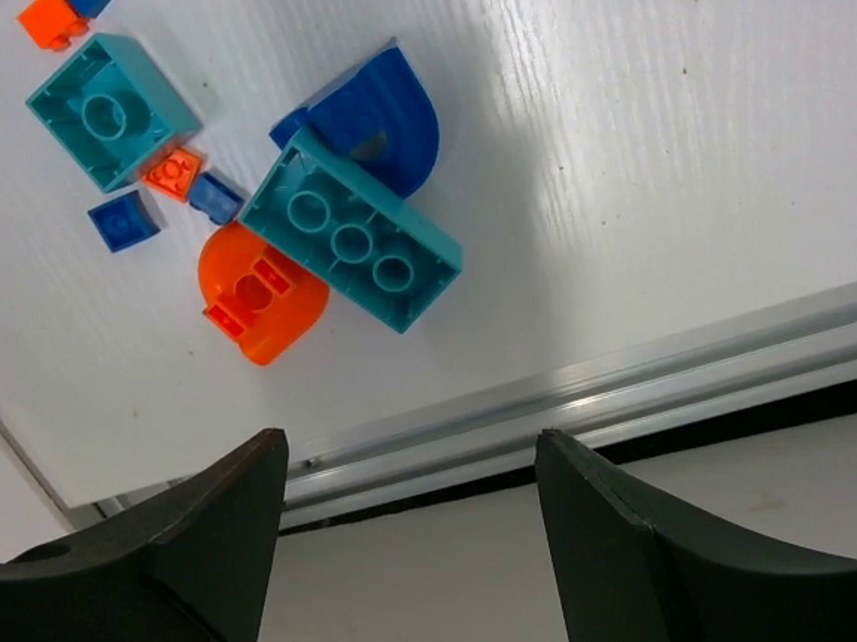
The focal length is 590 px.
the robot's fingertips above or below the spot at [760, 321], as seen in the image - Below.
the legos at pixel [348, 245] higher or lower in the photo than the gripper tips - Higher.
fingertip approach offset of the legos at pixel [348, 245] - 67 mm.
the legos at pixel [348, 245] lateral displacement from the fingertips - Left: 19 mm.
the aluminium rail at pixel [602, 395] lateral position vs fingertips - Right: 78 mm.
